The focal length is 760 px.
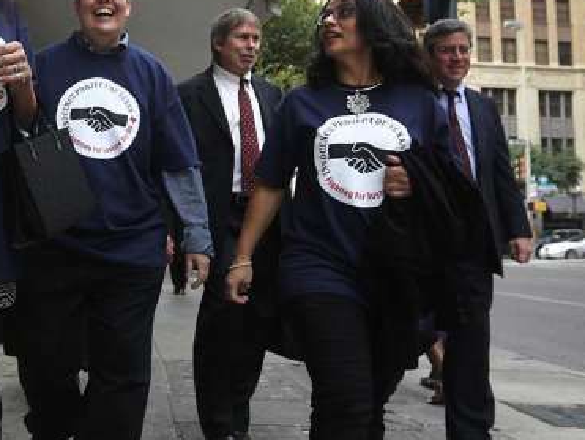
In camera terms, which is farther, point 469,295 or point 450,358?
point 450,358

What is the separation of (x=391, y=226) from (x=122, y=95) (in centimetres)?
106

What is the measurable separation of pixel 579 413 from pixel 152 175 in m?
3.74

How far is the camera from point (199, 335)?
12.2 ft

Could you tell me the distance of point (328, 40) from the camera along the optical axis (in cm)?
258

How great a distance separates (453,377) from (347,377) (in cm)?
174

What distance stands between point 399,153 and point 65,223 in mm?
1039

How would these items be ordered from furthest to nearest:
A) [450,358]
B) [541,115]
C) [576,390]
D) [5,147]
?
[541,115] > [576,390] > [450,358] > [5,147]

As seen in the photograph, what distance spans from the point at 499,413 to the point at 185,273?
2.83 m

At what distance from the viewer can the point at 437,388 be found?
17.9 ft

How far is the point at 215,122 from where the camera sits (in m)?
3.65

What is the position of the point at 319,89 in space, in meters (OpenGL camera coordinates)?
(0.08, 0.45, -2.64)

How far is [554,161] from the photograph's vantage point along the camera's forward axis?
5561 cm

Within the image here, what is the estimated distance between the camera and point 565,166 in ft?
183

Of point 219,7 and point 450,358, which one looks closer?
point 450,358

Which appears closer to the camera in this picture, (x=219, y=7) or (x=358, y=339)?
(x=358, y=339)

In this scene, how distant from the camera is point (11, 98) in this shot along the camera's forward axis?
6.69 ft

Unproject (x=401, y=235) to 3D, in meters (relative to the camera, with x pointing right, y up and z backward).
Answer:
(0.30, -0.04, -2.31)

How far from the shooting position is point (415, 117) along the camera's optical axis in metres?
2.54

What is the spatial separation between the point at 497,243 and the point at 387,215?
1.03 metres

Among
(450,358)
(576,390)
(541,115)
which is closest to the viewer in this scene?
(450,358)

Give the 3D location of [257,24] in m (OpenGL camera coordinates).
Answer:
(-0.18, 0.98, -3.79)

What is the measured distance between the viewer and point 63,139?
2095 millimetres
